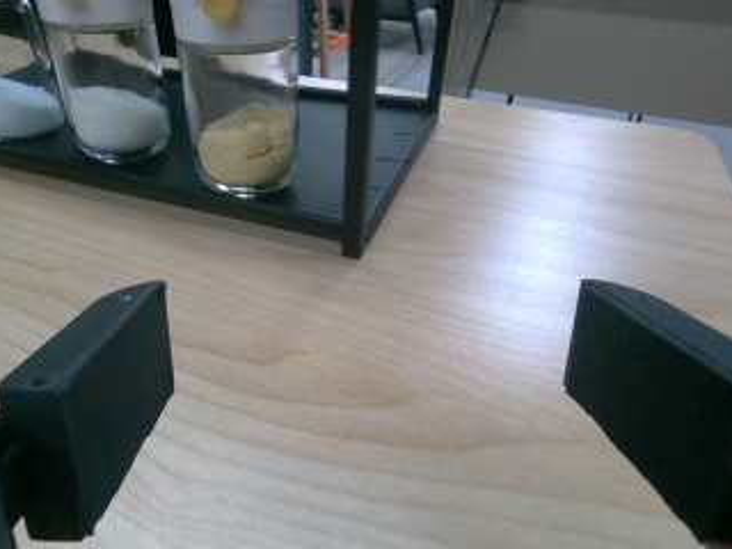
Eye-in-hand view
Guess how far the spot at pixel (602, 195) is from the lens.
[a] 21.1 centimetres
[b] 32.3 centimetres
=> [b] 32.3 centimetres
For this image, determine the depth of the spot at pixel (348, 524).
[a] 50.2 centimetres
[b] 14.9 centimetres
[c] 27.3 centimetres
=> [b] 14.9 centimetres
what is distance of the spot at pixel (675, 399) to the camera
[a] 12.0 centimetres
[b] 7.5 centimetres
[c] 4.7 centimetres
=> [b] 7.5 centimetres
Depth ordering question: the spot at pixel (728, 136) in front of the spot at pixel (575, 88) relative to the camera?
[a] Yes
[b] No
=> [b] No
